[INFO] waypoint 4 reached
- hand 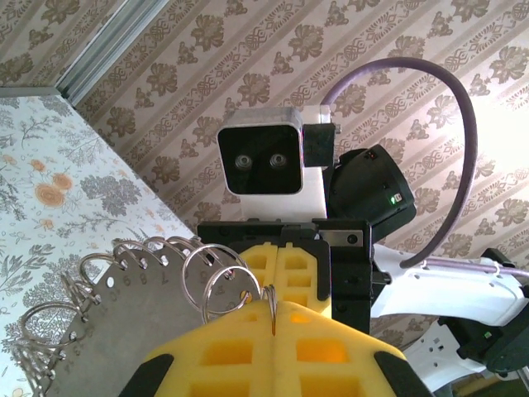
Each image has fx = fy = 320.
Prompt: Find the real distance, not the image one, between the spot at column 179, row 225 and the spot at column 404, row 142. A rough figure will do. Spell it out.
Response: Five hundred four millimetres

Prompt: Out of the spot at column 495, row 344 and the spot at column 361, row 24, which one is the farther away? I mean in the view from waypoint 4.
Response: The spot at column 361, row 24

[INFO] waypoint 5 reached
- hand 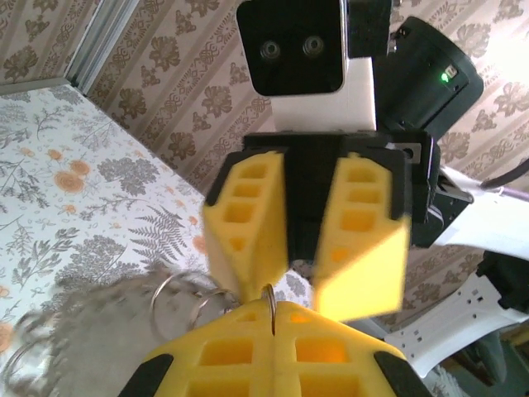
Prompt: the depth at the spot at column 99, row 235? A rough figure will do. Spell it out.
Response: Four hundred fifty-six millimetres

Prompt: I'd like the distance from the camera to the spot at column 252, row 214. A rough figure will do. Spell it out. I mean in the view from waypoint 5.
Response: One hundred sixteen millimetres

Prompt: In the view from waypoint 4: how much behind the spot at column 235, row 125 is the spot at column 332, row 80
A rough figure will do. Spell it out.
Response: Four hundred eighty-six millimetres

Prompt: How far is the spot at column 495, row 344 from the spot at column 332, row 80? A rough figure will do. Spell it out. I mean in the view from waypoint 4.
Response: Five hundred nine millimetres

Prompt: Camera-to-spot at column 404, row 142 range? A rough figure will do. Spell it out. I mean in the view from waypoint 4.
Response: Six hundred seventy-six millimetres

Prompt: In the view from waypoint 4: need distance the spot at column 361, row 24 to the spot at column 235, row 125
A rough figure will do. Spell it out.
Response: Five hundred seventy-two millimetres

